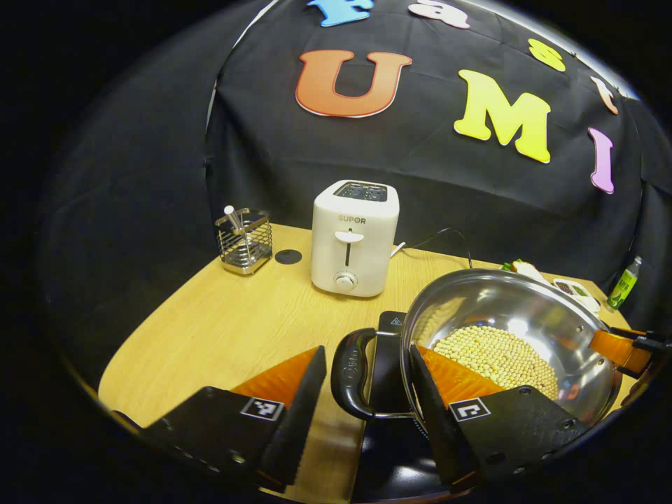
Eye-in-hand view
Give the 3D distance separating the spot at [367, 131] and the spot at [350, 159]. -> about 9.7 cm
From the camera's point of view, how much farther is the spot at [367, 131] than the spot at [489, 332]? -> about 30.8 cm
What's the distance from my viewpoint to the spot at [350, 159]? -> about 52.9 cm
Camera-to-spot at [454, 259] range? -> about 50.8 cm
